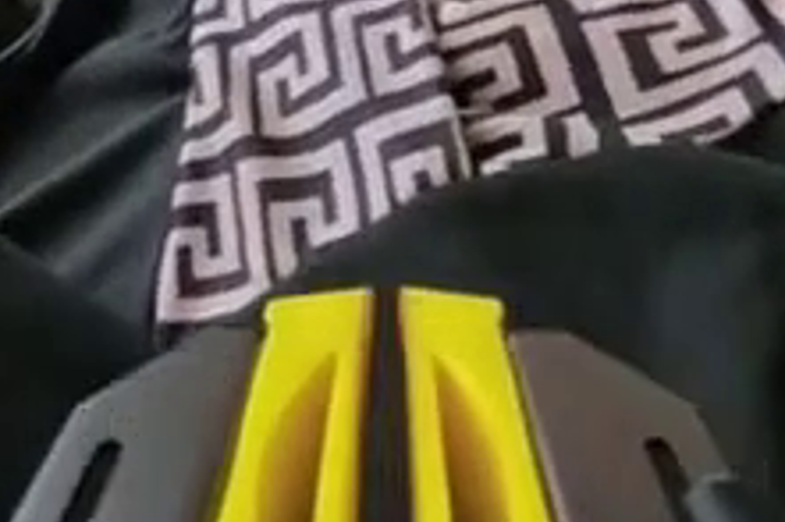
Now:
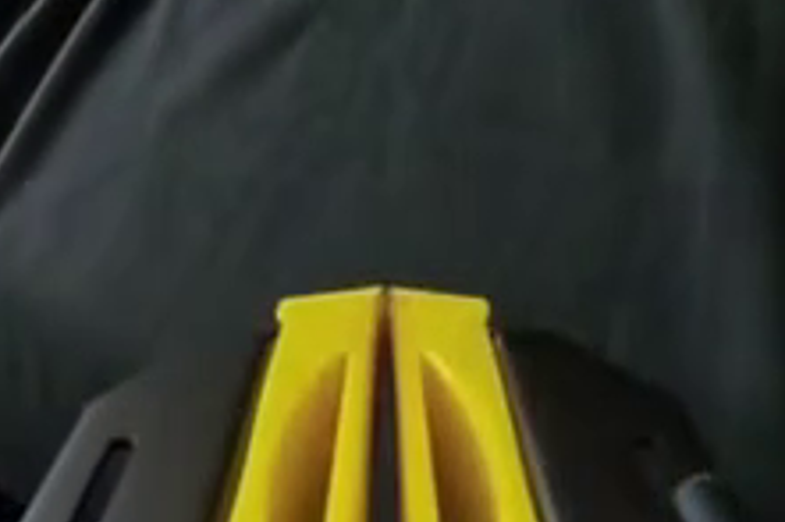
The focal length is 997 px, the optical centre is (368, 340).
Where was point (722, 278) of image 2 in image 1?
out of view
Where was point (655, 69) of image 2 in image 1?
out of view
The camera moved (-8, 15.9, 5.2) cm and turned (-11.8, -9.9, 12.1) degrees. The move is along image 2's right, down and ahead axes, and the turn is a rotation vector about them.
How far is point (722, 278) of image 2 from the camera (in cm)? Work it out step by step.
Same point in image 1: out of view, so can't triangulate
Depth ≈ 19.4 cm
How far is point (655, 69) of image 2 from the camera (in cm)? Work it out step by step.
Same point in image 1: out of view, so can't triangulate
Depth ≈ 21.4 cm
